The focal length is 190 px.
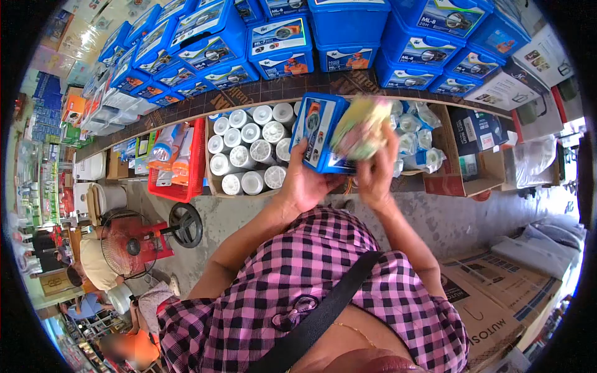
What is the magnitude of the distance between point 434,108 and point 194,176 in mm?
900

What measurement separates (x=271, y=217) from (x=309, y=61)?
1.001 ft

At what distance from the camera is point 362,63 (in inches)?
12.80

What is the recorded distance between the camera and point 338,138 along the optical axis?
0.774 feet

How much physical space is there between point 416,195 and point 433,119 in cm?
96.9

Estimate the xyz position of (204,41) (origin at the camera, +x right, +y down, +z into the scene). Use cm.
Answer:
(-15.7, -22.8, 22.0)

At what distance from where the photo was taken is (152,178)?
0.660 meters

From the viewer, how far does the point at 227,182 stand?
24.65 inches

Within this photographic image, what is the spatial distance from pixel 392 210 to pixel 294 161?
0.640 feet

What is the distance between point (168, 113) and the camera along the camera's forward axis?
43.1 centimetres

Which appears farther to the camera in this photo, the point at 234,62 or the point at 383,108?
the point at 234,62

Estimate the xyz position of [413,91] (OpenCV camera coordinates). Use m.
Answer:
(0.246, -0.196, 0.330)

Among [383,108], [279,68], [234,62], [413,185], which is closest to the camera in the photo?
[383,108]

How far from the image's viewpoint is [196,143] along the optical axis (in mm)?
605

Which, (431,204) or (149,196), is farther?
(149,196)

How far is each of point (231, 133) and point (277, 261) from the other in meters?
0.524

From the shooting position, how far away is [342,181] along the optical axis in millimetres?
365

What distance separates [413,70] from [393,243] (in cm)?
33.9

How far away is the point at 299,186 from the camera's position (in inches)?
12.51

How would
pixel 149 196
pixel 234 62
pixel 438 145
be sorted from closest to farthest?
pixel 234 62
pixel 438 145
pixel 149 196

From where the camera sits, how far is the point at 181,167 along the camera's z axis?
0.578 m

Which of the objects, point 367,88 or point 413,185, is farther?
point 413,185

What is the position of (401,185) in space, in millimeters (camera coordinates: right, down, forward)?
(735, 32, 1256)
